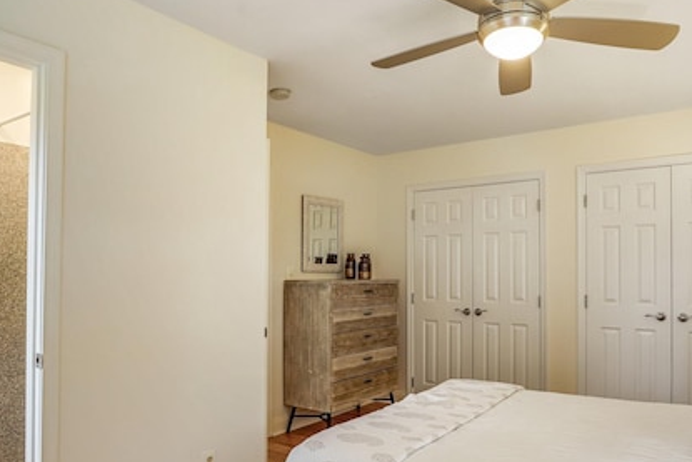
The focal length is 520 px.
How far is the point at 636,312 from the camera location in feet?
12.2

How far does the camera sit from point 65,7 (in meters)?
2.16

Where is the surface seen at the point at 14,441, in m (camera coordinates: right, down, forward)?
(-1.76, 1.12, 2.74)

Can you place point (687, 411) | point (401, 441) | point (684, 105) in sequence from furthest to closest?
1. point (684, 105)
2. point (687, 411)
3. point (401, 441)

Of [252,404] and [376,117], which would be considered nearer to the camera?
[252,404]

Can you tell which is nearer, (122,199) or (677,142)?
(122,199)

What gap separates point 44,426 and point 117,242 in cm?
76

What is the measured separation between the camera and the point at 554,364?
4016 mm

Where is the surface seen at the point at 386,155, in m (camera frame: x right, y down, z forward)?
(0.39, -0.70, 5.11)

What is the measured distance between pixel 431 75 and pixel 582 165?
166 centimetres

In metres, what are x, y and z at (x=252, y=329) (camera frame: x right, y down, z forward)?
(-0.50, 0.54, 2.79)

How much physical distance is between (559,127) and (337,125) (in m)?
1.73

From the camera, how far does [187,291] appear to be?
248 centimetres

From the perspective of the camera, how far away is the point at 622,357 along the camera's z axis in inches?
147

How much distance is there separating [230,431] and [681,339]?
10.2 feet

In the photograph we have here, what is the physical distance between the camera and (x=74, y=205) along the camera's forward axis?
2.10 m

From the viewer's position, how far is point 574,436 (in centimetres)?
206

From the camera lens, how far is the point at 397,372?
461 centimetres

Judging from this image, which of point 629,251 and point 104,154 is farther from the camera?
point 629,251

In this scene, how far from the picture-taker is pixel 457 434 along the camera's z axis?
82.3 inches

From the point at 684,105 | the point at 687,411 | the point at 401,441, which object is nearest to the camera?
the point at 401,441

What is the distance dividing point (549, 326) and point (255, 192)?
2618 millimetres

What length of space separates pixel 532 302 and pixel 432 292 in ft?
2.98
